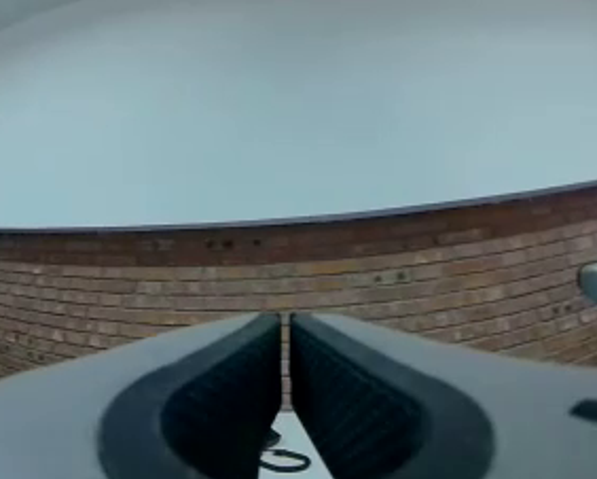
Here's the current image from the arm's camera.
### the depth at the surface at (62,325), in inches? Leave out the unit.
49.4

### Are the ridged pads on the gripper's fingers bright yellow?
No, they're black.

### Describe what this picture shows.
A gripper with black ridged pads is held in front of a brick wall, with a large plain pale surface above and a dark looped object on a white surface below.

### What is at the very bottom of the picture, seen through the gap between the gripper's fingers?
A dark, cord-like loop on a white surface

